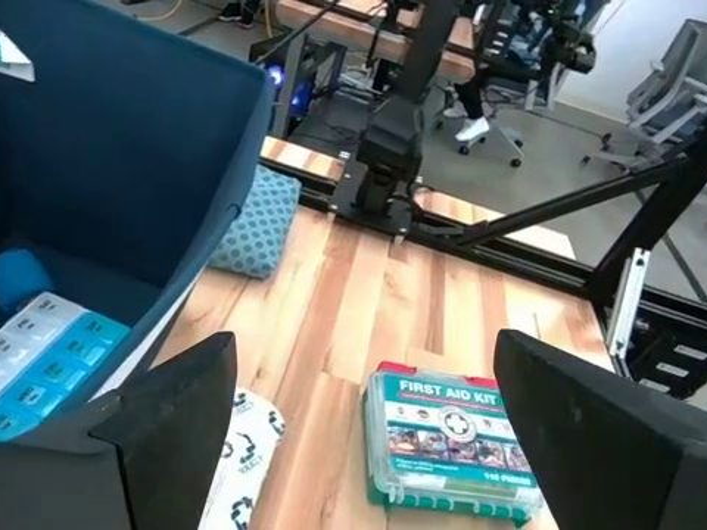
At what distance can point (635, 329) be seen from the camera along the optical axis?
0.764m

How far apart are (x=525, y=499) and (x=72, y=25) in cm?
53.6

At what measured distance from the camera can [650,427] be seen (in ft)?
0.212

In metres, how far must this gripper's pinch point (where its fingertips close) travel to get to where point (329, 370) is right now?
0.405

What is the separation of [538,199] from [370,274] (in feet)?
9.303

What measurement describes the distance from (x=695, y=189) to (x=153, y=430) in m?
0.729

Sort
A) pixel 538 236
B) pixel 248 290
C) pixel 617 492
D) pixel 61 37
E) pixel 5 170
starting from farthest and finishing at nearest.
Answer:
pixel 538 236, pixel 248 290, pixel 5 170, pixel 61 37, pixel 617 492

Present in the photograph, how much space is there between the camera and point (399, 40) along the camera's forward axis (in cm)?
177.3

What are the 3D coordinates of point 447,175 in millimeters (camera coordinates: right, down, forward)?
(589, -566, 3070)

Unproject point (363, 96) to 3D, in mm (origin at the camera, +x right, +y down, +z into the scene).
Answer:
(63, -1182, 3357)

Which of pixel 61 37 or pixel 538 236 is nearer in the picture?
pixel 61 37

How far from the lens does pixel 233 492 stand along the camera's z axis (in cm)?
33.9

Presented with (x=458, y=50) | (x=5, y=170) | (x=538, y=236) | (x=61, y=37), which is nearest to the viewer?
(x=61, y=37)

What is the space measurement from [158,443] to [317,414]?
1.345ft

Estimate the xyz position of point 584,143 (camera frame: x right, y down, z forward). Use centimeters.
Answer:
(206.6, -109.3, 438.9)

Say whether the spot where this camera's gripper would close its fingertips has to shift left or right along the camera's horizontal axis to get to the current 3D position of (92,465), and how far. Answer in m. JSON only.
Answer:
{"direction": "left", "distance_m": 0.032}

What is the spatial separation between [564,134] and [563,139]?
0.165m

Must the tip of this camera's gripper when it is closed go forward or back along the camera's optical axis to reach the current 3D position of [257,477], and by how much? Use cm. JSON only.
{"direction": "forward", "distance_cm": 24.7}

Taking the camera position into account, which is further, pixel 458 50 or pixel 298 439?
pixel 458 50

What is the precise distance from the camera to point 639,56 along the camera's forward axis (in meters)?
4.169

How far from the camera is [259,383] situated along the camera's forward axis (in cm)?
46.4

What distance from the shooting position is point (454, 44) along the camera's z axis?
6.317ft

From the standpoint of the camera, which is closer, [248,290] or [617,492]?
[617,492]

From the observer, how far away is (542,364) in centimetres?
8.8

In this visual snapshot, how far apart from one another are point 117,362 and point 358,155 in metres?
0.549

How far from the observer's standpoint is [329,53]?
2911 millimetres

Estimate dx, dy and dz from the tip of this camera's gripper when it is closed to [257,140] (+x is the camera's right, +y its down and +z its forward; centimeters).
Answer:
(-7.2, -10.7, 22.1)
